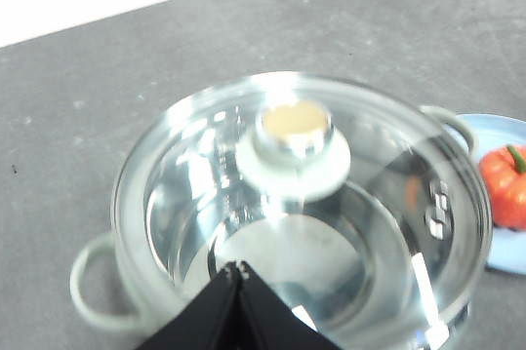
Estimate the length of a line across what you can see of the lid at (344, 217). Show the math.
Actual size ≈ 24.0 cm
Endpoints: (125, 164), (486, 252)
Apparent size = √((486 − 125)² + (252 − 164)²) = 372 px
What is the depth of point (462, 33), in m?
0.638
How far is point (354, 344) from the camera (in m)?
0.231
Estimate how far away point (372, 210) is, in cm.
38.2
